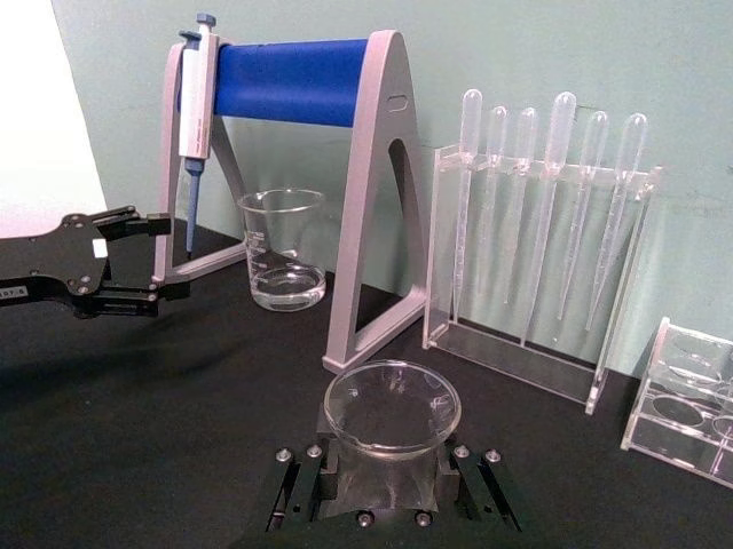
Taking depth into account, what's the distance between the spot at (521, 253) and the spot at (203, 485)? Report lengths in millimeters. 319
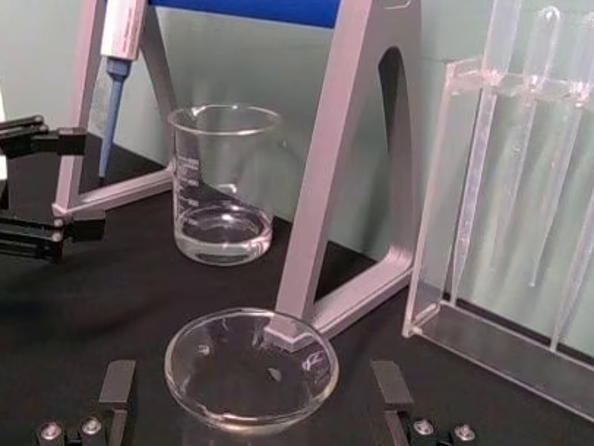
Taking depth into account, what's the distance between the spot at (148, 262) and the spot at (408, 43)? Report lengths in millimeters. 266
